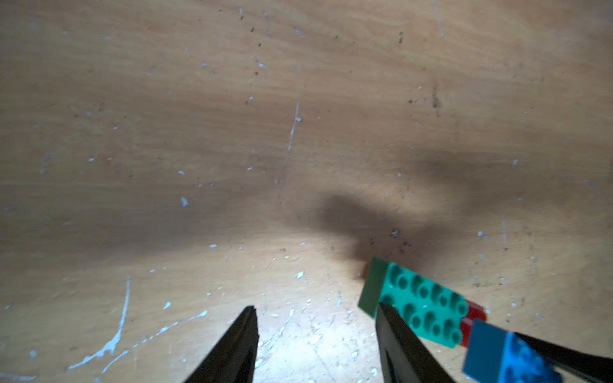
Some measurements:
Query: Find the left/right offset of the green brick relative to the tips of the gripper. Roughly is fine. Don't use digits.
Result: Right by eight centimetres.
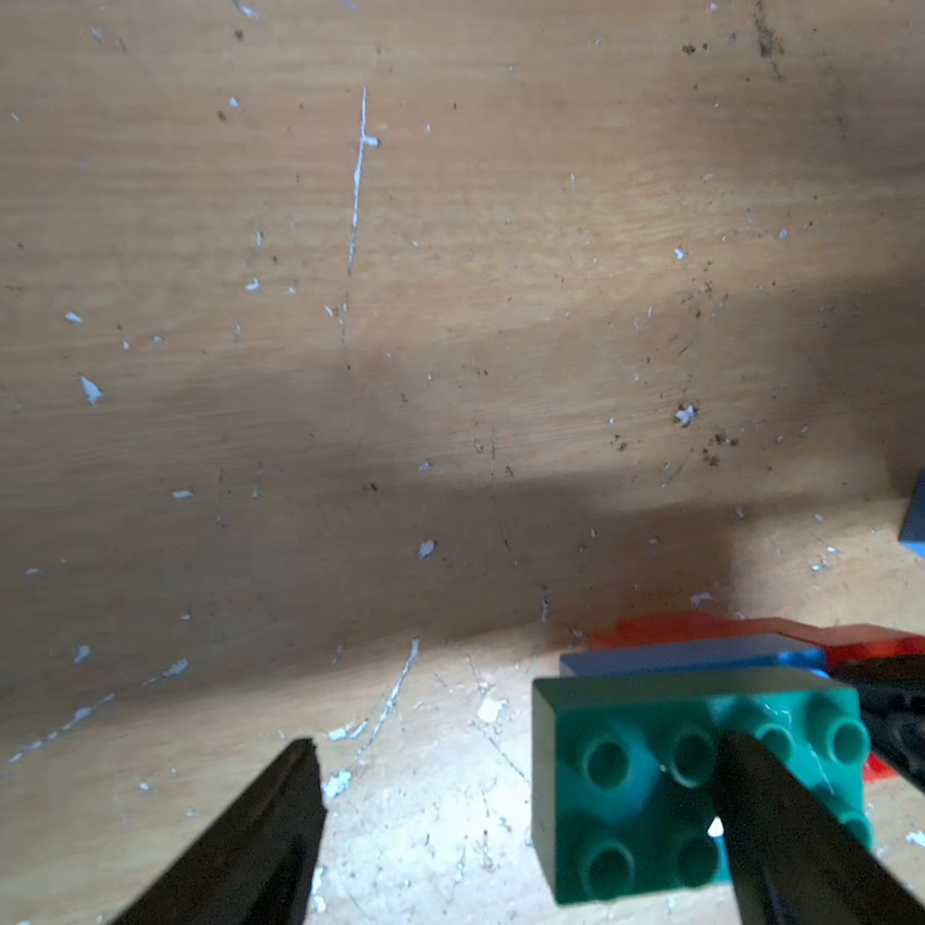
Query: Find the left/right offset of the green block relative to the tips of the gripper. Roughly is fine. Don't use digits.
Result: Right by two centimetres.
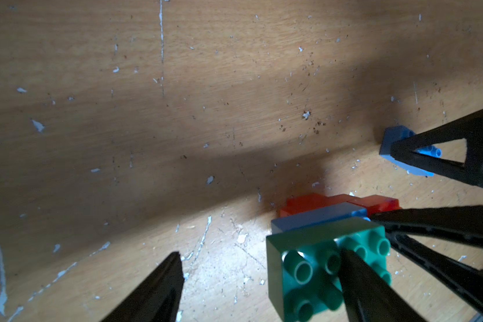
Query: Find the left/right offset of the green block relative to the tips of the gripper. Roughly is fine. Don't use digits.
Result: Right by two centimetres.
